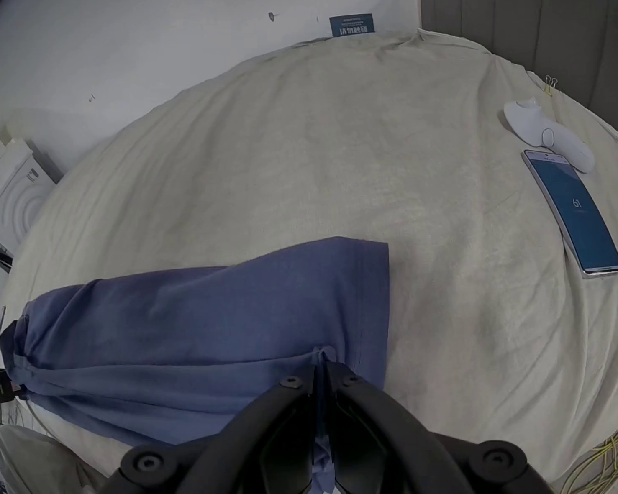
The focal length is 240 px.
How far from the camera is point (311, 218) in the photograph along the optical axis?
18.9 cm

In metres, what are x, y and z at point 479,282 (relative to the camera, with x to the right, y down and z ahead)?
(0.108, 0.022, 0.124)

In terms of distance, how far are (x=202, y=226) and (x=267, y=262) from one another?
10.0 cm

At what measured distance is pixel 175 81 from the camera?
81.7 cm

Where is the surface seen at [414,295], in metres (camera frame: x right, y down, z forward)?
(0.065, 0.029, 0.134)

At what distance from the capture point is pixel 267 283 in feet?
0.50

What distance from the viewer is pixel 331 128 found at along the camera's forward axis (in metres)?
0.26

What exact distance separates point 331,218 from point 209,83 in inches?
32.05

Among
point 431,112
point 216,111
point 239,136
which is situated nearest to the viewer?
point 431,112

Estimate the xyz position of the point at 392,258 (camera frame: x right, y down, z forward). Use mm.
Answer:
(56, 7, 152)

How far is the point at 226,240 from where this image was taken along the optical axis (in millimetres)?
200

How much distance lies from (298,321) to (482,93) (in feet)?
1.29

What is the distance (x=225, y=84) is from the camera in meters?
0.55

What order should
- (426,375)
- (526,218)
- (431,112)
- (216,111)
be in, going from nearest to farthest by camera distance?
(426,375)
(526,218)
(431,112)
(216,111)

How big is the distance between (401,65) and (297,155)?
1.099 feet

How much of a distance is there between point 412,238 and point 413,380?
0.307ft

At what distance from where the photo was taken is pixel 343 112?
10.72 inches

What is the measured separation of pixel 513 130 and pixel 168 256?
1.353 ft

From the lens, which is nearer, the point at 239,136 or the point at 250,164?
the point at 250,164

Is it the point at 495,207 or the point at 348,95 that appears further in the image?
the point at 348,95

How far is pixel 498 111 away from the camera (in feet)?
0.71

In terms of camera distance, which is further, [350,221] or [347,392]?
[350,221]

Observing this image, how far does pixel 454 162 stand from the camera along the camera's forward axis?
18.5 cm
